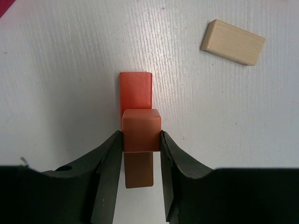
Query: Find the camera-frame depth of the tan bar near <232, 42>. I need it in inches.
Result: I'd say 7.3 in.
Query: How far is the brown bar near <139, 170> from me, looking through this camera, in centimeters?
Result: The camera is 18.9 cm from the brown bar near <139, 170>.
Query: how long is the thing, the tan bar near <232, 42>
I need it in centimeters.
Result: It's about 6.2 cm long.
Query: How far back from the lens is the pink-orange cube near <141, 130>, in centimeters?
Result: It's roughly 14.3 cm from the lens.
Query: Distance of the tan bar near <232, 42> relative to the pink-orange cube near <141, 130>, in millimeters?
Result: Roughly 132 mm.
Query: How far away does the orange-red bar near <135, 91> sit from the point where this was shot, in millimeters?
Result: Depth: 169 mm.
